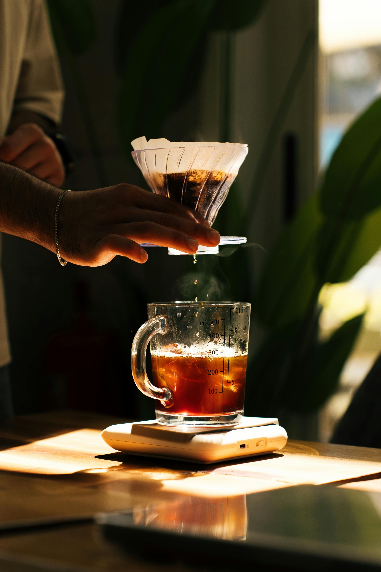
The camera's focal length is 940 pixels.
Q: Let me know the length of the white digital scale at 197,439. Measure in m. Return JSON.
A: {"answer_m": 0.161}
Q: Jaw opening for the glass pour-over dripper at 192,175, in m? Return JSON.
A: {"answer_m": 0.111}
Q: Tell me how wide the glass measuring mug at 194,361 is. Measure in m. Return JSON.
A: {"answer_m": 0.108}
Q: Measure the glass measuring mug at 194,361 to the white digital scale at 197,439, straight line. Measure in m. Return JSON.
A: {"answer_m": 0.072}
